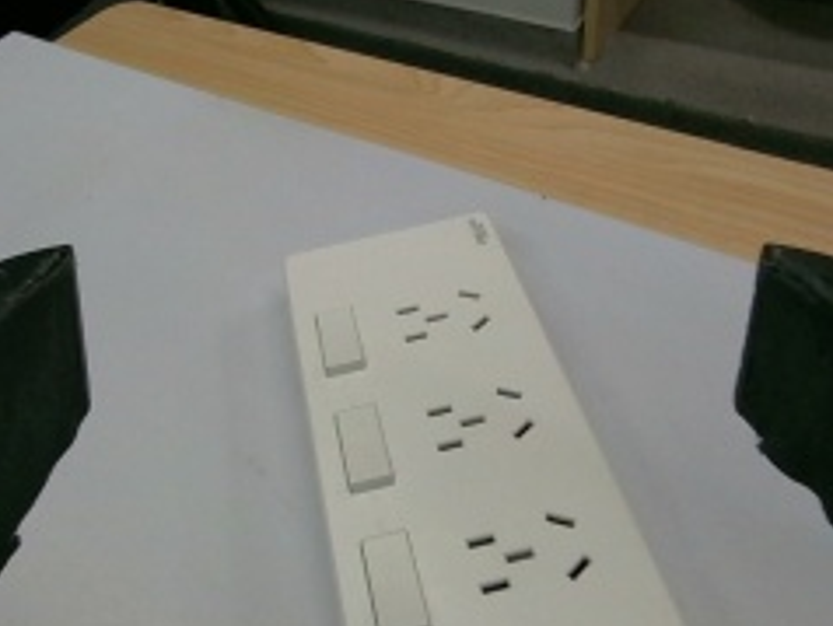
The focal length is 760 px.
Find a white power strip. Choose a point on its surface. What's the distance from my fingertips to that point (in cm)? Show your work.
Where the fingertips would meet: pixel (405, 271), depth ~ 11.2 cm
White power strip: pixel (488, 547), depth ~ 21.0 cm
Forward = object depth - fingertip depth = 21.0 - 11.2 = 9.8 cm
Right of the fingertips ~ 3.1 cm
Down from the fingertips ~ 8.2 cm
Distance = sqrt(forward**2 + right**2 + down**2) = sqrt(9.8**2 + 3.1**2 + 8.2**2) = 13.1 cm
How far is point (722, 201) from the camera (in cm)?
35.4
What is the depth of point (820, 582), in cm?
21.4
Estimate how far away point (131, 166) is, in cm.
40.7
